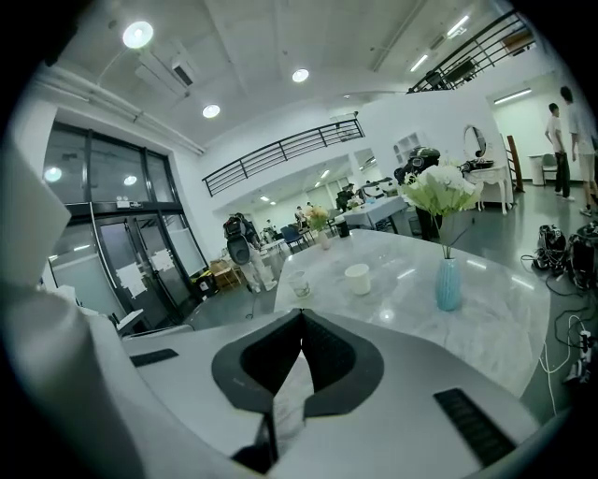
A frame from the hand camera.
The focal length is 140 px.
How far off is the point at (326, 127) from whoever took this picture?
4.38 m.
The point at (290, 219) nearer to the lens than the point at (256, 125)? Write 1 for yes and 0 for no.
0
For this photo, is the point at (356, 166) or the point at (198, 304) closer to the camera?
The point at (198, 304).
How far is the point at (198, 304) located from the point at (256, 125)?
5.99 m.
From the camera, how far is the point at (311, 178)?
5.67 m.
